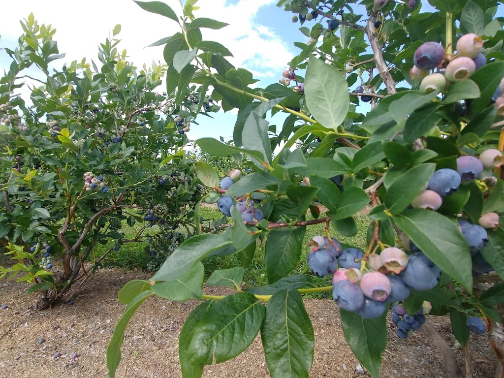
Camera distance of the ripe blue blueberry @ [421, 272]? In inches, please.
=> around 6.4 in
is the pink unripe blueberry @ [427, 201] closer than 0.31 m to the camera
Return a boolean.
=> true
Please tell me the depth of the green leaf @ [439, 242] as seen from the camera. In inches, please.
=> around 5.8 in
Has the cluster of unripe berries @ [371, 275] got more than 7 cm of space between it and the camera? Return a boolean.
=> true
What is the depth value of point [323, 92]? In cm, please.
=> around 21.8 cm
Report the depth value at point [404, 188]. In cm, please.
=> around 15.9 cm
